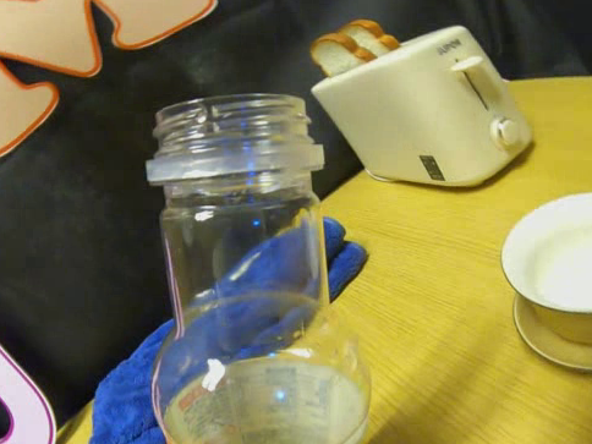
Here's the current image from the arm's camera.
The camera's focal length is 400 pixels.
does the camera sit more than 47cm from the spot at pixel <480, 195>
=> no
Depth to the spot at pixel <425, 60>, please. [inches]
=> The depth is 11in.
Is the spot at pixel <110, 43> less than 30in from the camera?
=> yes
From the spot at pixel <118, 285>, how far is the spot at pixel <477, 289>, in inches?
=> It's about 16in.
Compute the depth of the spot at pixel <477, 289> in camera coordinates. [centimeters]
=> I'd estimate 23cm.
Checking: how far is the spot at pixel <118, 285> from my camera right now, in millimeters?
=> About 444mm from the camera.
